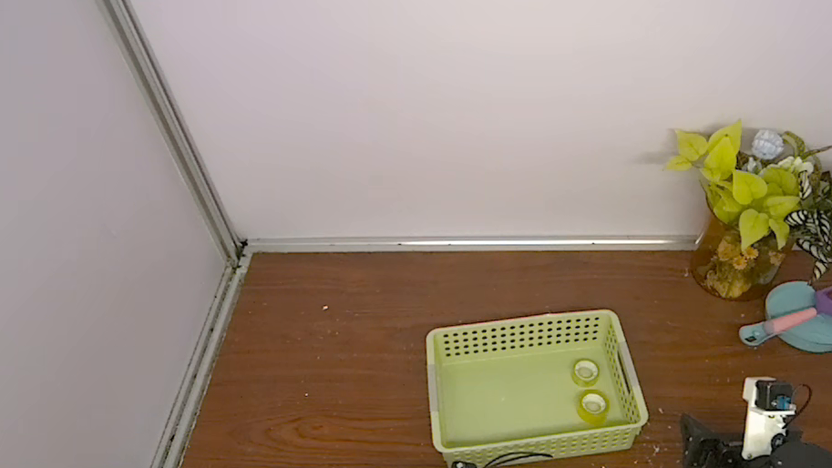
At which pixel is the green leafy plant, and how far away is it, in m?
(822, 215), 0.913 m
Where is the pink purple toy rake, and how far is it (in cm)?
(825, 306), 113.3 cm
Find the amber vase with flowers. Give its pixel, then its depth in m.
(731, 269), 1.104 m
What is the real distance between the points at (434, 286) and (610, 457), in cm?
44.1
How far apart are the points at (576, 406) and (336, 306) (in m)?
0.453
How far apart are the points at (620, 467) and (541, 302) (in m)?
0.327
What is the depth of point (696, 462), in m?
0.771
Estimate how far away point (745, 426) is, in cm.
74.5
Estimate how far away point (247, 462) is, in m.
0.981
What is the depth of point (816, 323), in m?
1.108
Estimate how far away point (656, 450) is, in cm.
96.9
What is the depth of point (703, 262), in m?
1.155
